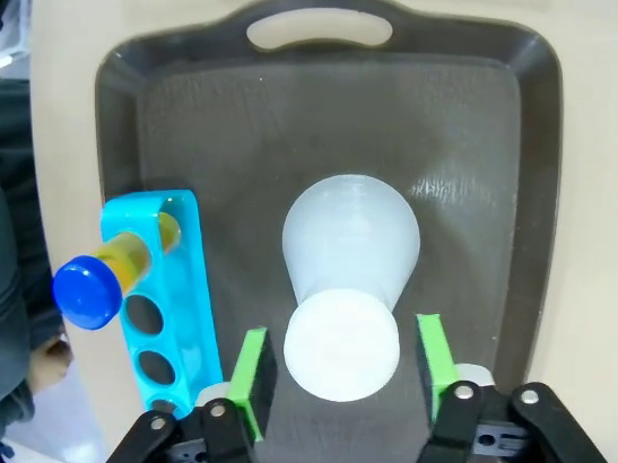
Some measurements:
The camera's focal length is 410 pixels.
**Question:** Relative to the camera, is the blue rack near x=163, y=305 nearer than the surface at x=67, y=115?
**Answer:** Yes.

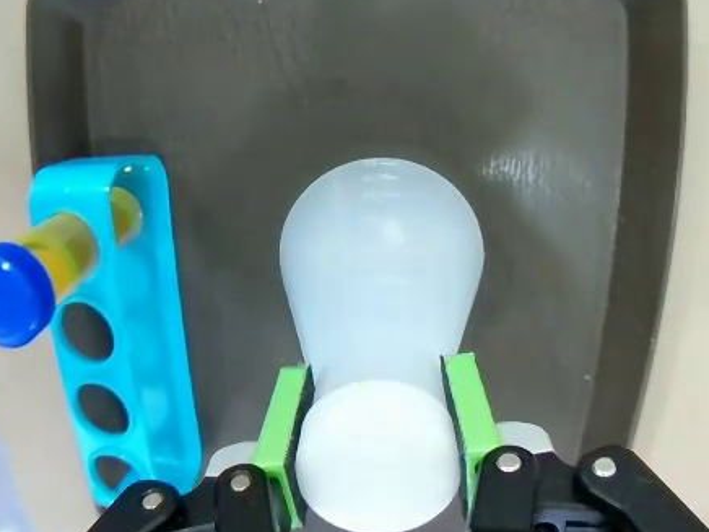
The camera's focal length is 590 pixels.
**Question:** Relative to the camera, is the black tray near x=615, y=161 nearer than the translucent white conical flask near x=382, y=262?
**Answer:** No.

